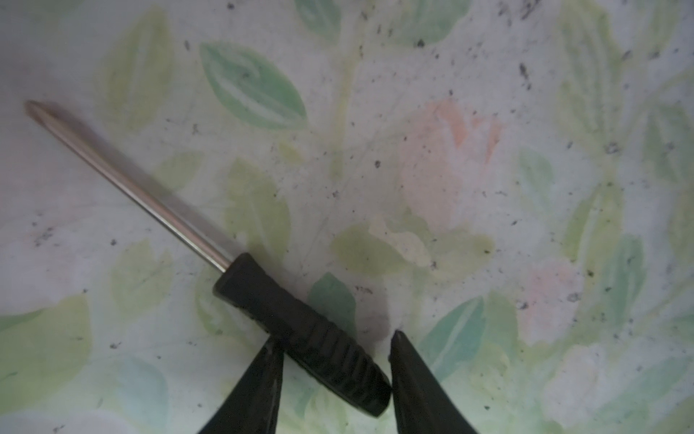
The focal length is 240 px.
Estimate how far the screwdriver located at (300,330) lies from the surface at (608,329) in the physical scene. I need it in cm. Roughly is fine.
15
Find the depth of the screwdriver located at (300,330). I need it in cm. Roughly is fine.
8
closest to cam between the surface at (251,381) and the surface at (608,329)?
surface at (251,381)
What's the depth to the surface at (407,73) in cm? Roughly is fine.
9
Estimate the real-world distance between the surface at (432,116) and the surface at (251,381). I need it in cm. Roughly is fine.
10
